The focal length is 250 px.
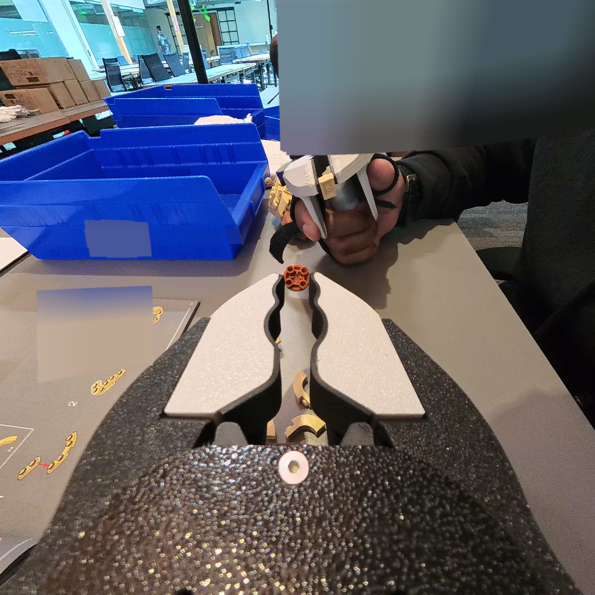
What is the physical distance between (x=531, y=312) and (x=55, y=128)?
2.611m

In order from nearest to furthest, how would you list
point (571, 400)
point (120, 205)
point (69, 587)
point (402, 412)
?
point (69, 587) < point (402, 412) < point (571, 400) < point (120, 205)

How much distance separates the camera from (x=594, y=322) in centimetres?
17.9

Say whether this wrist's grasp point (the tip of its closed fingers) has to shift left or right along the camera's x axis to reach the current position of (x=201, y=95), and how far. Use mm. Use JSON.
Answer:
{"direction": "left", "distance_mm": 256}

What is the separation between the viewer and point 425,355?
0.260 ft

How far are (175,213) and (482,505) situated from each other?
29.1 centimetres

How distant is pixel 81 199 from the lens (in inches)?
9.83

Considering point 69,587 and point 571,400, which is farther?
point 571,400

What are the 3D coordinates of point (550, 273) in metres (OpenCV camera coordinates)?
(0.218, -0.021, 0.215)

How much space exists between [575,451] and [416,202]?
26.3cm

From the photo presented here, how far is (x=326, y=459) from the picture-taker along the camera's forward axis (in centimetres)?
5.0

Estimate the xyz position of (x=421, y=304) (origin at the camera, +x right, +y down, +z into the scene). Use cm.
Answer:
(12.0, 0.7, 24.0)

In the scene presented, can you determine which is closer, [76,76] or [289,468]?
[289,468]

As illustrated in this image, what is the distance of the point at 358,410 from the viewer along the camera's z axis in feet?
0.208

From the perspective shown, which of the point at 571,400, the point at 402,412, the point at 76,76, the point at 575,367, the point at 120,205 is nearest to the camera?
the point at 402,412

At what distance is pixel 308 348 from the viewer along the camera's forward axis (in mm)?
213

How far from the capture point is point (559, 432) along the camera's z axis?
15.9 cm

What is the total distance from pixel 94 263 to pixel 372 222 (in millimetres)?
340

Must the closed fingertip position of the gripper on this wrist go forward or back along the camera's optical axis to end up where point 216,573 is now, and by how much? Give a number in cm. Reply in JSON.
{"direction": "back", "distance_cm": 10.6}

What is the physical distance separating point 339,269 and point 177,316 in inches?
6.95

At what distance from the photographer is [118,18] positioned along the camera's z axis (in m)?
4.714

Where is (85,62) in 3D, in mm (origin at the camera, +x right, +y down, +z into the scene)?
(-3824, -4231, 4494)

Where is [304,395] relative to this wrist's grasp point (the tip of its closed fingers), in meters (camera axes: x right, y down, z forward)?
(0.006, 0.081, 0.034)

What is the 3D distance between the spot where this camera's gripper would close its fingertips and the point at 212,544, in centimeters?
11.5

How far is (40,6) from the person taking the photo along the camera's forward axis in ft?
13.424

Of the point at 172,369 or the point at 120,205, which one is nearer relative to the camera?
the point at 172,369

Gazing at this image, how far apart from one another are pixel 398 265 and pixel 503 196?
0.196m
